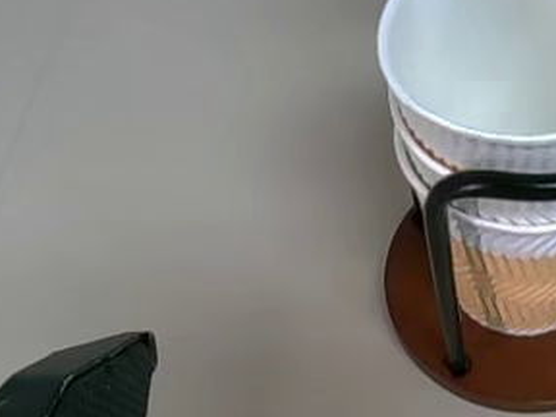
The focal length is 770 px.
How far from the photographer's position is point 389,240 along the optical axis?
0.304 metres

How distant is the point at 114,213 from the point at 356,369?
0.446 ft

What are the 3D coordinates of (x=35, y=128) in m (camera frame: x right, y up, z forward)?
(-0.119, 0.038, 0.388)

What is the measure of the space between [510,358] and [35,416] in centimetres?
21.7

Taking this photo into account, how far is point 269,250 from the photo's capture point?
1.035 ft

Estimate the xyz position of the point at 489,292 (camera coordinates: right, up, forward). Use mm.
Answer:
(67, -26, 235)

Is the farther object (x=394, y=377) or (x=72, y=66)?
(x=72, y=66)

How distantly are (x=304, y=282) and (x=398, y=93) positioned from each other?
5.07 inches

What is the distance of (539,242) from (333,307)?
110mm

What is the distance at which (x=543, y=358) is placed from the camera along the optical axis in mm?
255

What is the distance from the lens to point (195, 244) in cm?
32.6

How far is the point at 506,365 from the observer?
0.257 metres

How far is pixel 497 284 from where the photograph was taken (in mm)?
227

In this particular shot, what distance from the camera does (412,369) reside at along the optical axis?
10.69 inches

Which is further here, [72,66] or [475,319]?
[72,66]

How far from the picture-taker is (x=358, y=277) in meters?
0.298

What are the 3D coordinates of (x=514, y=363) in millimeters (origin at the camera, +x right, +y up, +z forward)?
(82, -54, 256)

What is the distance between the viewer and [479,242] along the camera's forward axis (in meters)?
0.209

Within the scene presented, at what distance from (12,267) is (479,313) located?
0.207 m

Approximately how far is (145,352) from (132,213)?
0.249m
